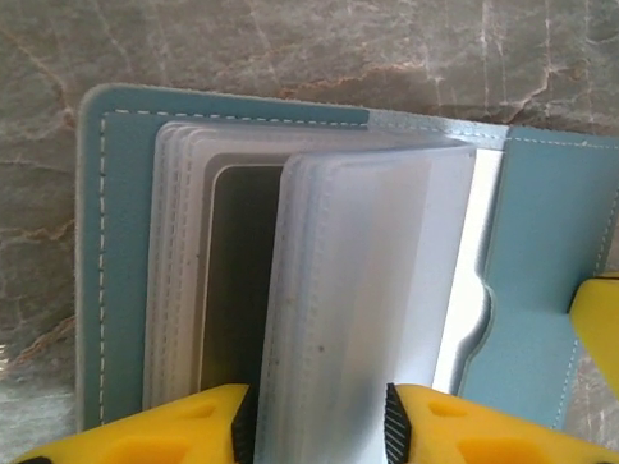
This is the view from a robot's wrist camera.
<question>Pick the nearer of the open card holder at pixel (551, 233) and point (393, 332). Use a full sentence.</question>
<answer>Checking the open card holder at pixel (551, 233) against point (393, 332), the one with less depth is point (393, 332).</answer>
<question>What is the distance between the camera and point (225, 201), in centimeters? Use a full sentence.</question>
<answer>Relative to the camera, point (225, 201) sits at a depth of 9 centimeters.</answer>
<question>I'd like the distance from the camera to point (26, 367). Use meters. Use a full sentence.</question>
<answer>Point (26, 367) appears at a camera distance of 0.10 meters.</answer>
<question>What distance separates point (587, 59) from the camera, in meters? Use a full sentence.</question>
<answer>From where the picture was taken, point (587, 59) is about 0.14 meters away.</answer>
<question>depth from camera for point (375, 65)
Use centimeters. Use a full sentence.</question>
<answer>The range from the camera to point (375, 65) is 11 centimeters.</answer>
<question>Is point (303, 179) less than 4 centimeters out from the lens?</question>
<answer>no</answer>
